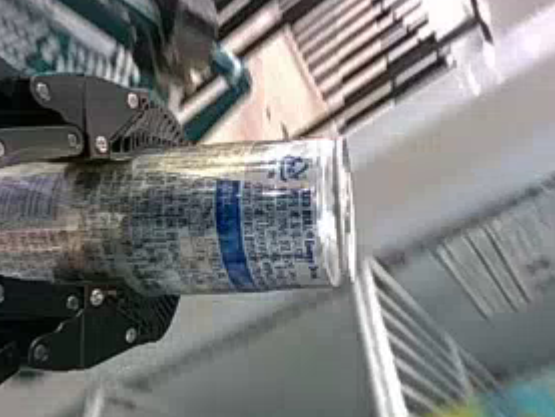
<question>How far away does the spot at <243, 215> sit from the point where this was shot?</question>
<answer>Estimated at 0.142m.</answer>
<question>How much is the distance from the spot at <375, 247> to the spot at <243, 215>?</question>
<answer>About 0.155m, straight-line.</answer>
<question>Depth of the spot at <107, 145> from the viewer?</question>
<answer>Looks like 0.147m.</answer>
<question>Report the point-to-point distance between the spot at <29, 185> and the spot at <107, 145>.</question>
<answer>About 0.033m.</answer>
